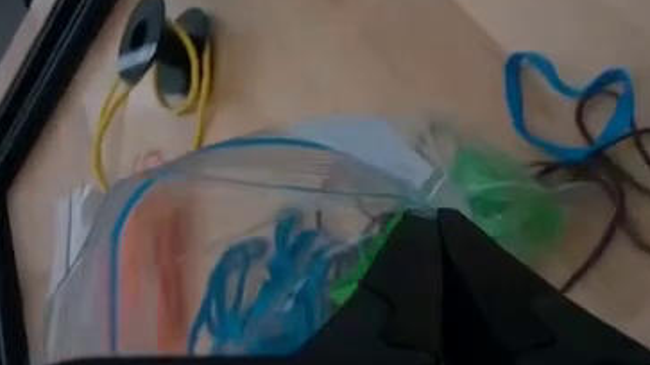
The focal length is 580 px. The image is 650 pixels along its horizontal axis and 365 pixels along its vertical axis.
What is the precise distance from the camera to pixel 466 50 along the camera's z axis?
0.871 ft

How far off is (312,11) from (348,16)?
32mm

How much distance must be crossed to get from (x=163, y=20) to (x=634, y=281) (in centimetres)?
32.6

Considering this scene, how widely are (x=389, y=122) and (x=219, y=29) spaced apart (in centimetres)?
18.5

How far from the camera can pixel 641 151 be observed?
204 millimetres

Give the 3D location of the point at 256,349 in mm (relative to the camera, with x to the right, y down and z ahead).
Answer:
(-35, 87, 318)

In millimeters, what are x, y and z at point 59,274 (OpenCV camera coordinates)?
(-222, 77, 525)

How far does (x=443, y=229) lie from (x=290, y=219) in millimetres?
234

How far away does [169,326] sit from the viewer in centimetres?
38.2

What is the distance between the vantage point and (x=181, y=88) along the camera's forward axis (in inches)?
16.68

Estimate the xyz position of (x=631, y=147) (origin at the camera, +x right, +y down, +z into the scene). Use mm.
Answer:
(116, -13, 207)

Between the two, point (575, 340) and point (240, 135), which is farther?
point (240, 135)

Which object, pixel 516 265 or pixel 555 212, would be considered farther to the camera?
pixel 555 212

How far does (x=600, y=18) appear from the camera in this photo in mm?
221

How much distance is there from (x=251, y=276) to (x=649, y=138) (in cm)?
22.1

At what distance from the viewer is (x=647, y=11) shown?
208mm

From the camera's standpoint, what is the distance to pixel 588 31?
22.4 cm

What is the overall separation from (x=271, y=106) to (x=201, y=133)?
7.1 centimetres

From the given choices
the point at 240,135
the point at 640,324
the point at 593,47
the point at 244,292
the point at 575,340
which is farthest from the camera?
the point at 240,135

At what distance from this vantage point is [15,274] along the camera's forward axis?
0.59 meters

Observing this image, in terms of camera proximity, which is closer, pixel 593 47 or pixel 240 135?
pixel 593 47

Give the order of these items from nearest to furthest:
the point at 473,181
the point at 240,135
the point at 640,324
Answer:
the point at 640,324 < the point at 473,181 < the point at 240,135

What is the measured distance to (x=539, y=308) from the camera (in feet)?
0.22
